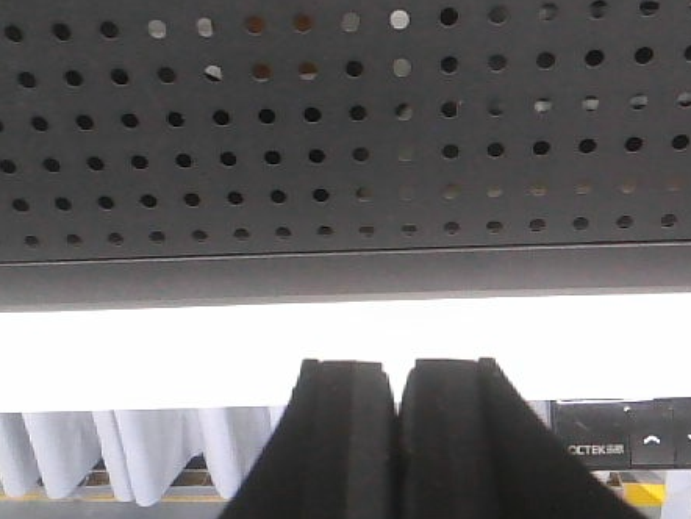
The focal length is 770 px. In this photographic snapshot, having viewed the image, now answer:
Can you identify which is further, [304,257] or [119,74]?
[304,257]

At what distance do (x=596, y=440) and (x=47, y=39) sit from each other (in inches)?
9.45

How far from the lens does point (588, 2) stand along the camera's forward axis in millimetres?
239

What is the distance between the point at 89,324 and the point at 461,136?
0.165m

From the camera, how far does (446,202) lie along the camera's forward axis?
0.934ft

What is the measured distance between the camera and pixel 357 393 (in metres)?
0.103

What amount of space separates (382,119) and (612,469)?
0.154 m

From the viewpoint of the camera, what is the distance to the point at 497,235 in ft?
0.951

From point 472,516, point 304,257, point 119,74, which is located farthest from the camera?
point 304,257

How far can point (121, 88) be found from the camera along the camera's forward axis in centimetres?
27.2

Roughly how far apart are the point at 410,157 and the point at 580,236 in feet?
0.236

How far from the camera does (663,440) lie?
11.17 inches

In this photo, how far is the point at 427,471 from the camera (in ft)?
0.281

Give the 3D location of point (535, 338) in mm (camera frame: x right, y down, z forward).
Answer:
(71, 30, 288)

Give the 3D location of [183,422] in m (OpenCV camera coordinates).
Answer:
(-0.255, 0.258, 1.272)

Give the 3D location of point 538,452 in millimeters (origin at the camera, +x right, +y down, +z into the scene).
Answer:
(22, 22, 87)

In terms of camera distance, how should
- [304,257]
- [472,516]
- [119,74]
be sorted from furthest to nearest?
[304,257] → [119,74] → [472,516]

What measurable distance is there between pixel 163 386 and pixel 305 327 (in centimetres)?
5.9

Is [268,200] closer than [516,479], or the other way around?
[516,479]

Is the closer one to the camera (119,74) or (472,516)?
(472,516)

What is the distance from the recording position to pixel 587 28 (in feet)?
0.801

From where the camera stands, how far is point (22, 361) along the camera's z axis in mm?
315

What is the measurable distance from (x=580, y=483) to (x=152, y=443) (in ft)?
4.080
